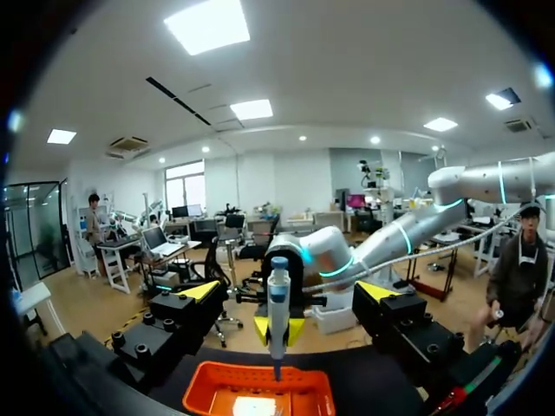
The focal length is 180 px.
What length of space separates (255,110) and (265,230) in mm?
2179

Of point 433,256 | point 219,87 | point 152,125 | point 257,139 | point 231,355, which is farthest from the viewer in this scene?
point 257,139

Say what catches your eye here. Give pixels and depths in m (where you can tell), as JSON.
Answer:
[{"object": "pipette", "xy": [277, 298], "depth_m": 0.177}, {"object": "basket", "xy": [208, 394]}]

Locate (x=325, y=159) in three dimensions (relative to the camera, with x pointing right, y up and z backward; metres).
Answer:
(1.078, 1.600, -4.832)

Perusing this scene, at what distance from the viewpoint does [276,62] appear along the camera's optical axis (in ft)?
4.758

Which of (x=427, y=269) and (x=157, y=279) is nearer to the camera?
(x=157, y=279)

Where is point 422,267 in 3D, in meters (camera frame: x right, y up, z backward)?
(2.300, -0.852, -2.405)

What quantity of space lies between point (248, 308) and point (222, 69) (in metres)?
2.689

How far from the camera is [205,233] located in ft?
15.406

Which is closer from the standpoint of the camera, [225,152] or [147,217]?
[147,217]

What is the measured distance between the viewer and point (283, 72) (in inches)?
64.47

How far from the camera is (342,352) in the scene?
0.422 meters

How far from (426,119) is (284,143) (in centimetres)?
338.7

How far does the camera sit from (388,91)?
1.865 m

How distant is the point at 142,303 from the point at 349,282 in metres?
2.586

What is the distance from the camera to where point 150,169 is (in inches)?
179.93

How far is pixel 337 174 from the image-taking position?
491.8cm

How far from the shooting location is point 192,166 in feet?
15.963
